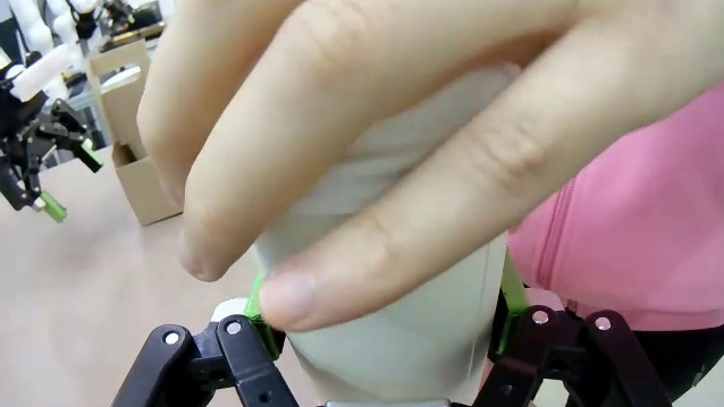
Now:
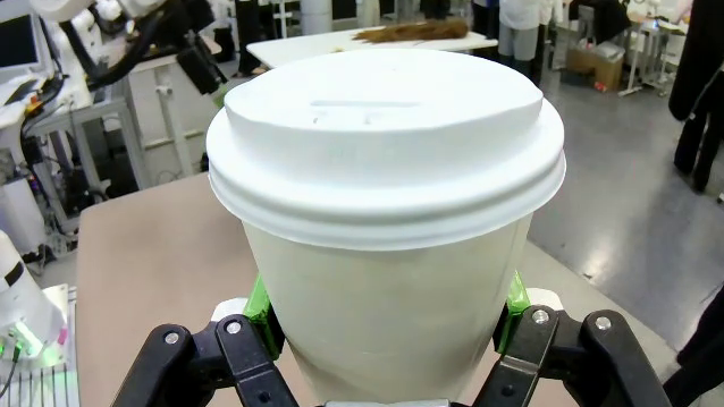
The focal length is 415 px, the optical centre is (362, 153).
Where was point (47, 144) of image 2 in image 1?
hidden
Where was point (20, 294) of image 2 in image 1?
out of view
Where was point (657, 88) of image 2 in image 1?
hidden
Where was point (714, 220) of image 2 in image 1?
out of view
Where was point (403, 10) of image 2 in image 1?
out of view
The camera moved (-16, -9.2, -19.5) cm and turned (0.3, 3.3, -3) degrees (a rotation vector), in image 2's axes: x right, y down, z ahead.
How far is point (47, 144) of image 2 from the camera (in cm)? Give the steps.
In image 1: hidden, so can't triangulate
Depth ≈ 187.1 cm
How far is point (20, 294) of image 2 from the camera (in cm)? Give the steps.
In image 1: out of view, so can't triangulate
Depth ≈ 54.9 cm
